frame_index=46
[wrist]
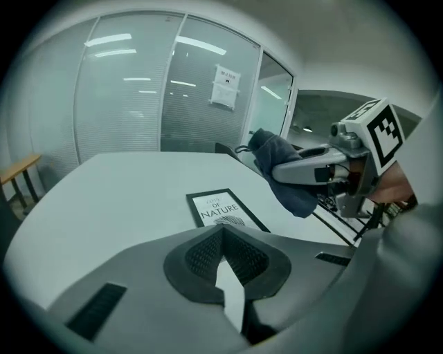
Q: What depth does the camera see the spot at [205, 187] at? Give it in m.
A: 0.382 meters
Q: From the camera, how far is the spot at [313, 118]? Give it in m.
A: 3.058 meters
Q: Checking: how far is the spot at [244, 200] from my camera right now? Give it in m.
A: 0.348 meters
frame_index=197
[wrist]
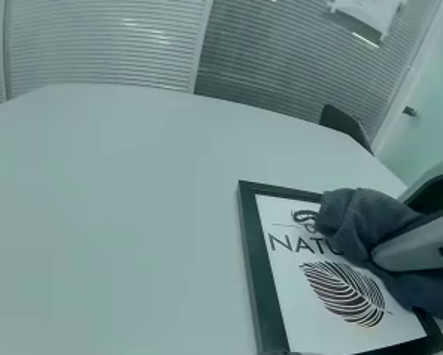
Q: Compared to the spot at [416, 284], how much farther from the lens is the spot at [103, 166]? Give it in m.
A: 0.139 meters
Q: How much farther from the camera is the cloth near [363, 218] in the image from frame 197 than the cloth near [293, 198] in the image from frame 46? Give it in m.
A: 0.030 meters
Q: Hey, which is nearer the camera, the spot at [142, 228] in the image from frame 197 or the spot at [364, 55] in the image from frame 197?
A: the spot at [142, 228] in the image from frame 197
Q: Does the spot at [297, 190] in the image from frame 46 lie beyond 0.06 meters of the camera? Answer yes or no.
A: yes
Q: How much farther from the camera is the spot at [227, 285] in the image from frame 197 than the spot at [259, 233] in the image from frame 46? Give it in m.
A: 0.052 meters
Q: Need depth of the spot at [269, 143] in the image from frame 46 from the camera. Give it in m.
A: 0.132 meters
